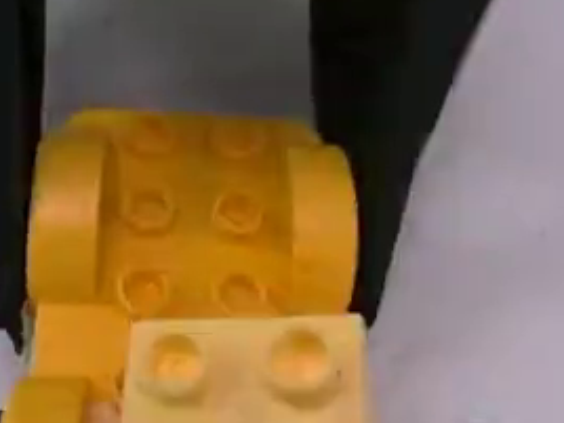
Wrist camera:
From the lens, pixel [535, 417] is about 6 inches away.
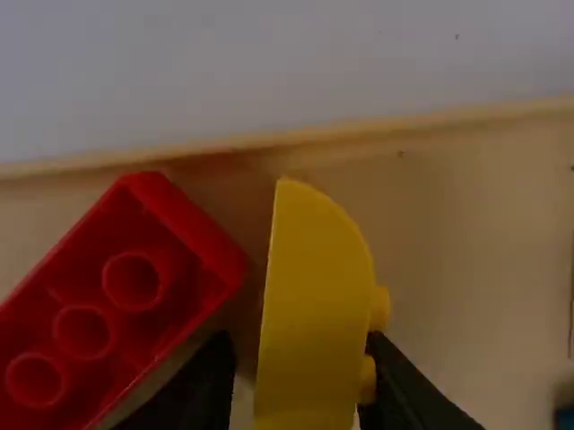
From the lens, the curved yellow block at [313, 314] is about 3 inches away.
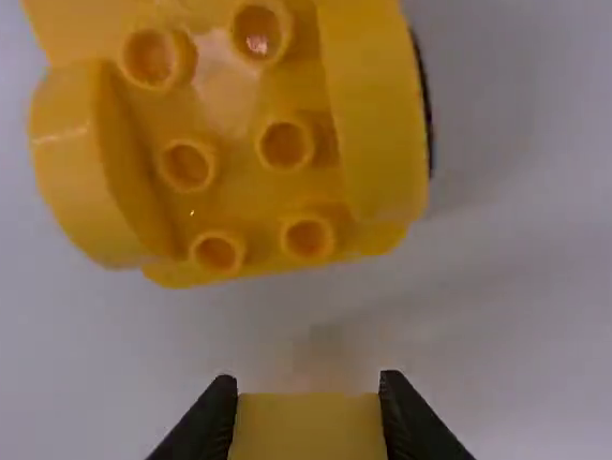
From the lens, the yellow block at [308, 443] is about 3 inches away.
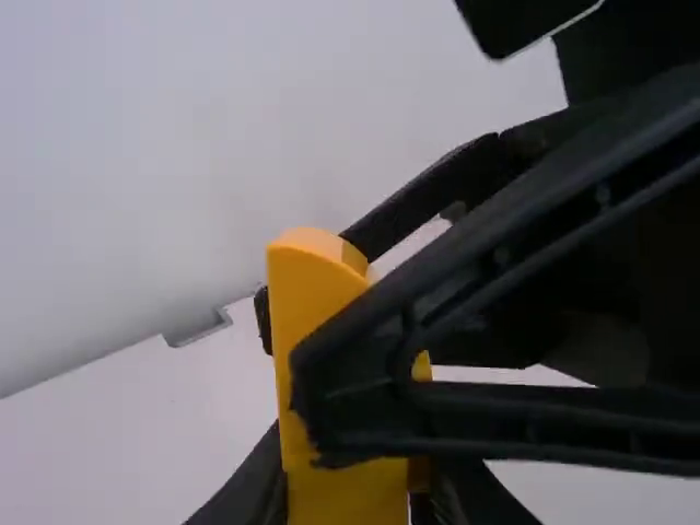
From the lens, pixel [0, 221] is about 13 inches away.
